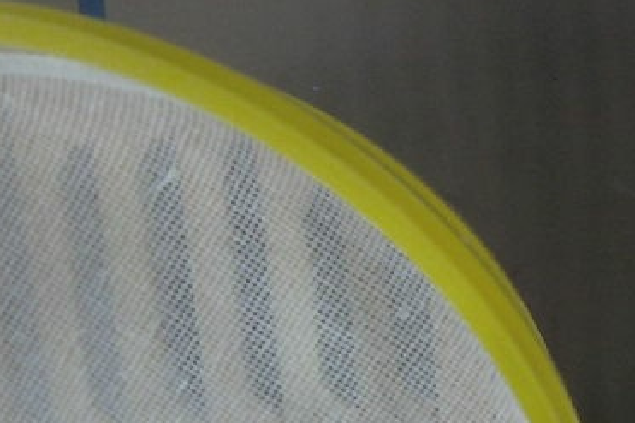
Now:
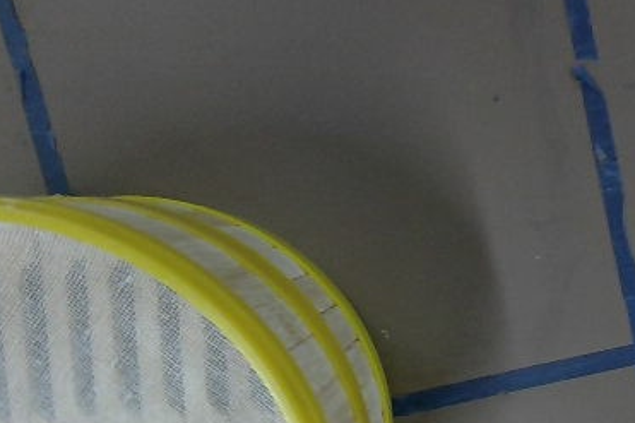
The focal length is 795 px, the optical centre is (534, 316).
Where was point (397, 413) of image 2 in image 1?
out of view
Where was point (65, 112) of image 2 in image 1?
out of view
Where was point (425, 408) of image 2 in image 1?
out of view
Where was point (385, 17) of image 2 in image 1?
out of view
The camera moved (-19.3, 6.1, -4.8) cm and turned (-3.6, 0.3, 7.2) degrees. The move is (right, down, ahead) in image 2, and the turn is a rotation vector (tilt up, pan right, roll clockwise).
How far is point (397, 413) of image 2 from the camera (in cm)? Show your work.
Same point in image 1: out of view, so can't triangulate
Depth ≈ 37.2 cm
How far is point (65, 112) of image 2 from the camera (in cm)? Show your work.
Same point in image 1: out of view, so can't triangulate
Depth ≈ 34.8 cm
